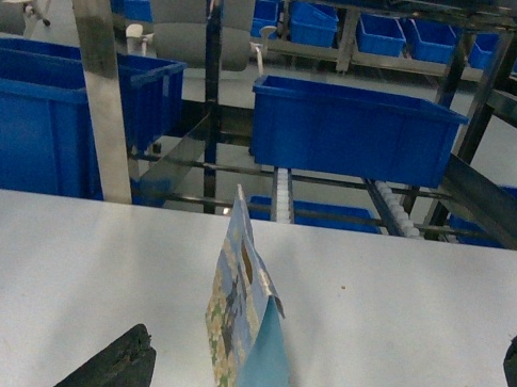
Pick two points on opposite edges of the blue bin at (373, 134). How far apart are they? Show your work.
Actual size ≈ 44.2 cm
Edge pixels: (254, 118), (451, 146)
Size in the image = sqrt((451 - 254)^2 + (146 - 118)^2) = 199 px
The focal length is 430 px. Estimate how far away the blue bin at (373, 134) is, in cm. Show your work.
Distance from the camera = focal length * actual size / size in the image = 430 * 44.2 / 199 = 95.5 cm
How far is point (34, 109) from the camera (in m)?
0.566
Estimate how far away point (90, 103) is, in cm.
48.1
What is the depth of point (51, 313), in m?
0.410
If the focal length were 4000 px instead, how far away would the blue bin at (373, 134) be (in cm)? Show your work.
Distance from the camera = focal length * actual size / size in the image = 4000 * 44.2 / 199 = 888.4 cm
